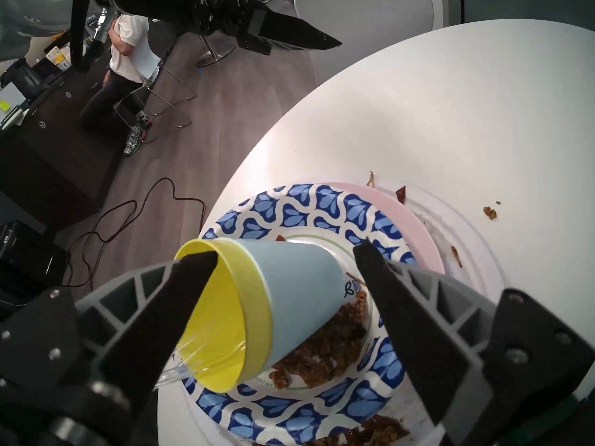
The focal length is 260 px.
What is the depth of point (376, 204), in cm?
21.4
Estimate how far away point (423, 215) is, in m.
0.215
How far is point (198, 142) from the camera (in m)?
2.035
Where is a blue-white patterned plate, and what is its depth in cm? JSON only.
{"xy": [315, 214], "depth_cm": 22.7}
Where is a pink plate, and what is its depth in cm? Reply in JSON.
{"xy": [426, 253], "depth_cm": 17.8}
